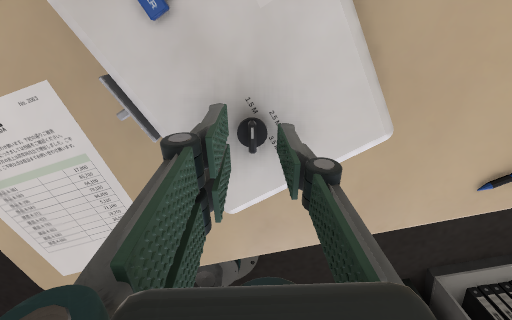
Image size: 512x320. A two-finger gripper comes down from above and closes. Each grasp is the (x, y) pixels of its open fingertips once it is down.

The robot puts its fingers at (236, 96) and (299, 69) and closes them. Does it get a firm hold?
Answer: No

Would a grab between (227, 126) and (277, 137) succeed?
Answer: Yes

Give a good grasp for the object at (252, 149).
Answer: [[226, 134], [278, 132]]

